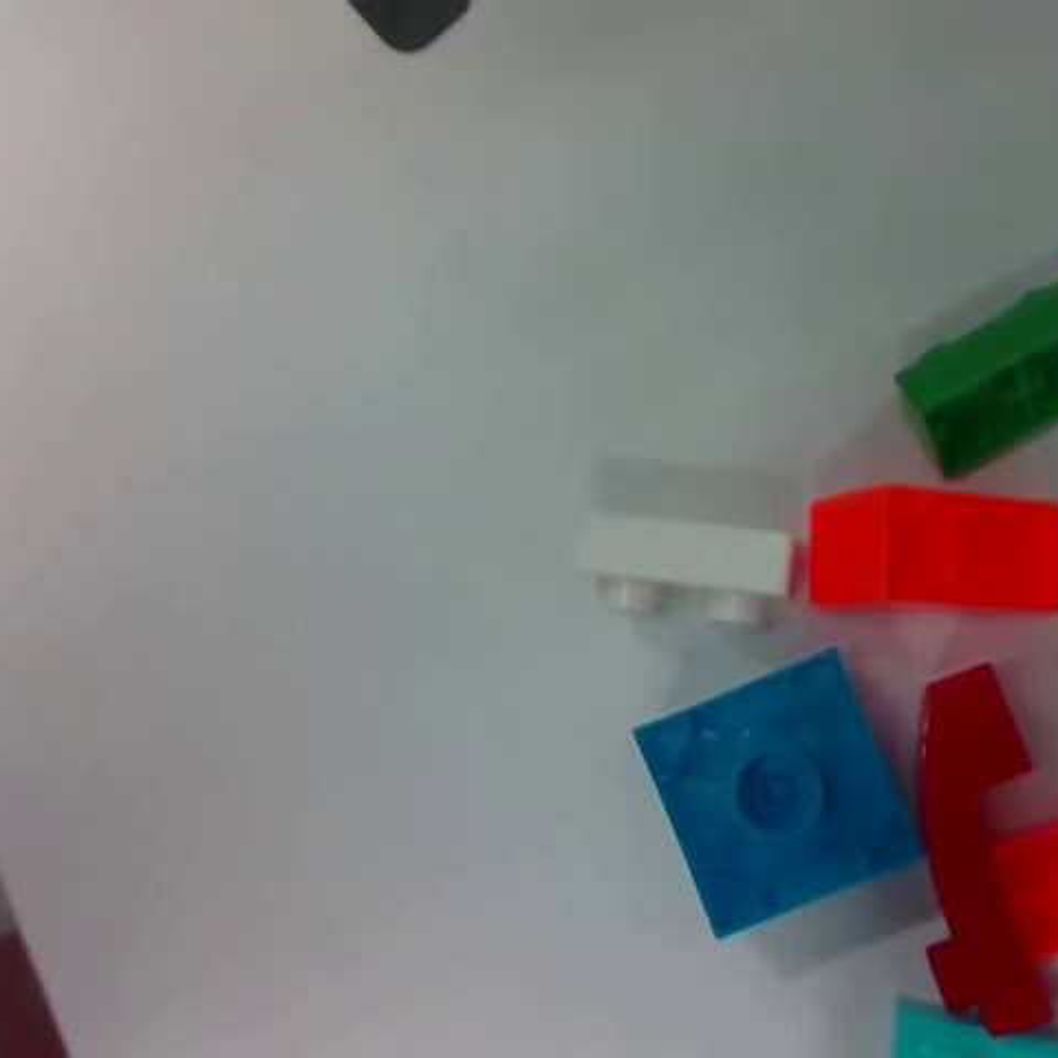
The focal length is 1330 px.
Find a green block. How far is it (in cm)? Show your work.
Position in the image: (984, 391)
Edges: (994, 318), (1053, 424)
Apparent size = sqrt((1053 - 994)**2 + (424 - 318)**2) = 121 px
Actual size ~ 1.8 cm
Distance = focal length * actual size / apparent size = 1330 * 1.8 / 121 = 19.8 cm
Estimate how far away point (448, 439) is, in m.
0.211
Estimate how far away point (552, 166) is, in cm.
21.3
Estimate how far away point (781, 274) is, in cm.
20.8
